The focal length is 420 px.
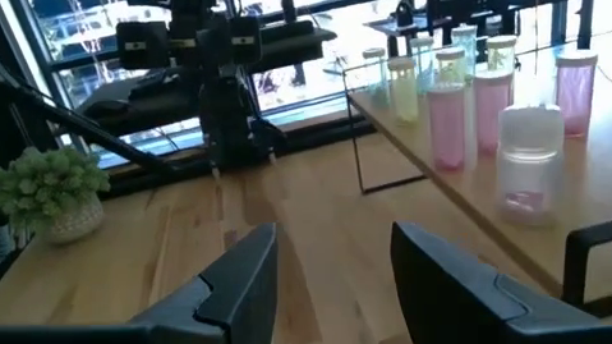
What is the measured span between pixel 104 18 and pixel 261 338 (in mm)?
3693

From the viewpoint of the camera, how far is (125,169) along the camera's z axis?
0.817 metres

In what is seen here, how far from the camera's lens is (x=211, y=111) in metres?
0.722

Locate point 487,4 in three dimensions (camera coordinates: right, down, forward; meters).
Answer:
(1.065, -0.984, 2.415)

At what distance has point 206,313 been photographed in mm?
60

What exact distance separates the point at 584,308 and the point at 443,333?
0.146 m

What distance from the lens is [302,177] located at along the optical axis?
2.249ft

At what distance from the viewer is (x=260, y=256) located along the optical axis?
8.2cm

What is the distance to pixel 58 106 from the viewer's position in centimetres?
68.1

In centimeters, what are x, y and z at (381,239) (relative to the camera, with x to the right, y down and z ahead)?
(9.0, 8.0, 49.5)

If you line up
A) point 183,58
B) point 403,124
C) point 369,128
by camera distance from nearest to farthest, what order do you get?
1. point 403,124
2. point 183,58
3. point 369,128

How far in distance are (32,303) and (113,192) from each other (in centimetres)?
27.7

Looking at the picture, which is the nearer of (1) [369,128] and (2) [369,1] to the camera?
(1) [369,128]

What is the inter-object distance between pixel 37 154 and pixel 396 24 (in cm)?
239.9

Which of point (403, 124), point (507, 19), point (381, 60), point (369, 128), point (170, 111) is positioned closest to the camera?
point (403, 124)

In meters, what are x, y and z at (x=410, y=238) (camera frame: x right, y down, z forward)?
(0.023, 0.015, 0.092)

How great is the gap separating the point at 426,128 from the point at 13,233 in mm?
632

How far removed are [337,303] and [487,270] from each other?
14.08 inches

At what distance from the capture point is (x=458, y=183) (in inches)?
11.41

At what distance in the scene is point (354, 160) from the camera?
2.332 ft

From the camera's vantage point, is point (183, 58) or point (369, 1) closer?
point (183, 58)

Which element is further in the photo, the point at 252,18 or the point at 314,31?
the point at 314,31

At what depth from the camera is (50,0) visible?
3.093 m
